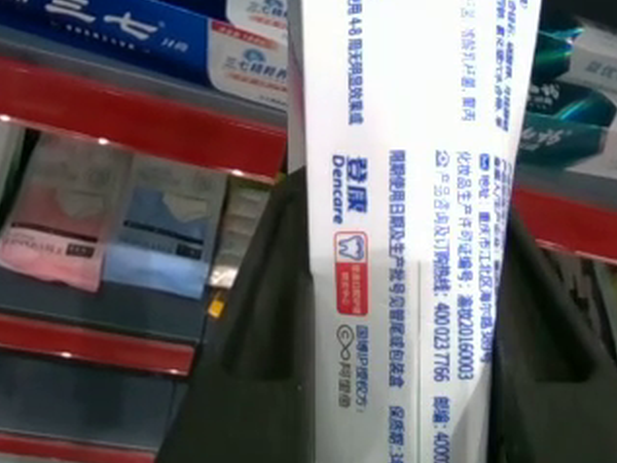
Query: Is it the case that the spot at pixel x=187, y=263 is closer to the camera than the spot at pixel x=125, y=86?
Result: nope
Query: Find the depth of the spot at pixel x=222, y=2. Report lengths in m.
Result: ~0.358 meters
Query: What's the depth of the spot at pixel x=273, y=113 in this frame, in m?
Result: ~0.401 meters
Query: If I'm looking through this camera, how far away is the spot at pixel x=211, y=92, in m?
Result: ~0.393 meters
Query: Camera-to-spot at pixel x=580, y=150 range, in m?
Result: ~0.438 meters
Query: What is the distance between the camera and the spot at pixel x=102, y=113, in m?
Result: ~0.386 meters
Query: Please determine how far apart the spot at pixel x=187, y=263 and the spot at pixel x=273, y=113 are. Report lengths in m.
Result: ~0.382 meters
